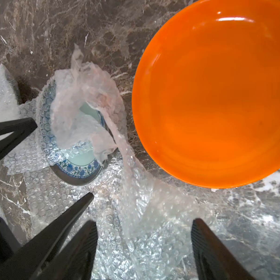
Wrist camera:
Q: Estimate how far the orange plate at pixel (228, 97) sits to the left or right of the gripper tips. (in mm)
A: For the orange plate at pixel (228, 97): 75 mm right.
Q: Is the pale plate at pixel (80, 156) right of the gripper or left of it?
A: Left.
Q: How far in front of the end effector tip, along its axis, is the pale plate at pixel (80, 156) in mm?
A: 145 mm in the pointing direction.
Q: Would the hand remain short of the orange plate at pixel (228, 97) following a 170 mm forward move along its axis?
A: No.
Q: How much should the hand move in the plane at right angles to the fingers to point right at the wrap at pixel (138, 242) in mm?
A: Adjust 8 mm left and 129 mm down.
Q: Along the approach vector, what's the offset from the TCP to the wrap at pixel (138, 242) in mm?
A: Estimated 73 mm.
